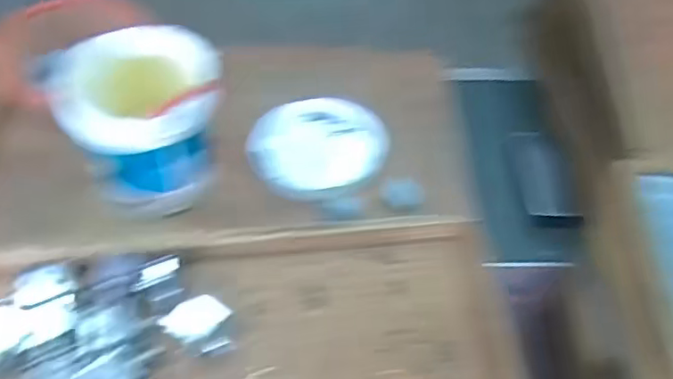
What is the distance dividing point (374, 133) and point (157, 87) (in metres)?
0.239

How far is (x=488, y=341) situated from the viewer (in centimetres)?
48.1

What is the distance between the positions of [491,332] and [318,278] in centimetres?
15.5

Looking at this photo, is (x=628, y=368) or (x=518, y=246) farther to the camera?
(x=518, y=246)

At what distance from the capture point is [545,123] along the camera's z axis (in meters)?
0.674

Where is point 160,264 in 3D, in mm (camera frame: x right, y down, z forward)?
(-147, 62, 473)

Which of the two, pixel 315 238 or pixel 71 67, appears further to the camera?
pixel 315 238

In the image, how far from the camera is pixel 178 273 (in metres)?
0.471

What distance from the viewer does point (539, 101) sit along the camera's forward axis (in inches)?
26.99

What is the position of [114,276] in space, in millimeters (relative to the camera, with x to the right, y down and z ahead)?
(-184, 72, 467)

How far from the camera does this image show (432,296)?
51.0 cm

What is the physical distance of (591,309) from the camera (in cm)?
48.9

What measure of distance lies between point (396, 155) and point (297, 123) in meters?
0.124

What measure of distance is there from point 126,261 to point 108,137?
0.341ft

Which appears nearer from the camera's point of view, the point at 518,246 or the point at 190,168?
the point at 190,168

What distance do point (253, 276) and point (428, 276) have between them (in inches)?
6.16

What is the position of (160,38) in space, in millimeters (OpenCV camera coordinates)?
(-154, -131, 498)

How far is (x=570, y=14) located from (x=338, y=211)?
348 millimetres

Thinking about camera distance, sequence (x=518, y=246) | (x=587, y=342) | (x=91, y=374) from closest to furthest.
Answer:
(x=91, y=374) → (x=587, y=342) → (x=518, y=246)

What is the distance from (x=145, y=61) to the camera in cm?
48.6

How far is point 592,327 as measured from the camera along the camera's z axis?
485mm

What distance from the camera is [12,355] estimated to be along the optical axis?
17.14 inches

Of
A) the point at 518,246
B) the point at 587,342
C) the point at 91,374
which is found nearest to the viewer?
the point at 91,374
